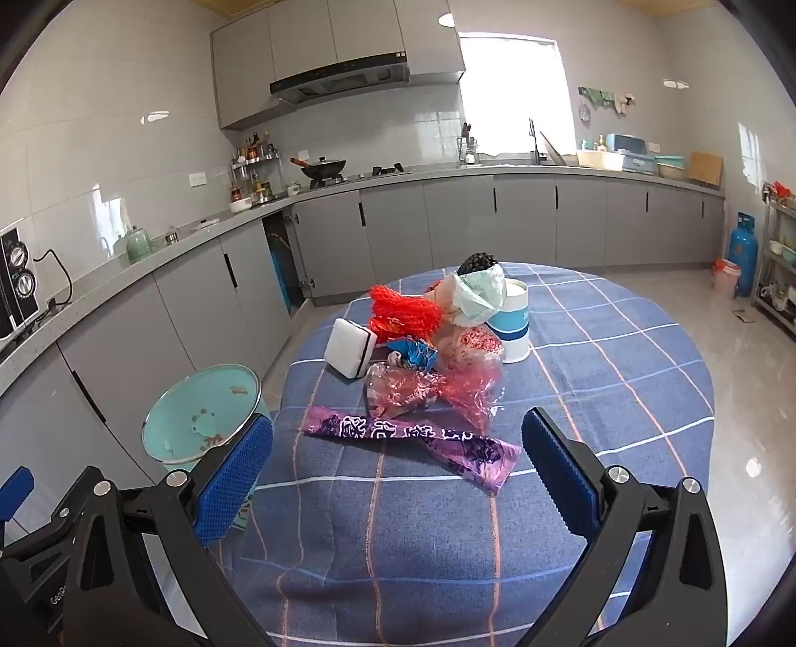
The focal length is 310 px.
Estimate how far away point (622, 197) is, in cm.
158.1
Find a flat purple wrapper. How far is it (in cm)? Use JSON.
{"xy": [405, 431], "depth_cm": 24.7}
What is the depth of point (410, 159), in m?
2.099
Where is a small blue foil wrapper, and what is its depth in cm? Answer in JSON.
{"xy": [413, 355], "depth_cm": 30.0}
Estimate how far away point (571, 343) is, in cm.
36.3
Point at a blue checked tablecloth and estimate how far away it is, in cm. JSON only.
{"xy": [622, 349], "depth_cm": 32.4}
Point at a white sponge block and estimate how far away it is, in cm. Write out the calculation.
Position in the image: (349, 349)
Endpoints: (341, 375), (358, 324)
Size in pixels = sqrt((358 - 341)**2 + (375 - 324)**2) = 54 px
Physical size ~ 6.5 cm
Depth = focal length * physical size / size in pixels = 310 * 6.5 / 54 = 37.3 cm
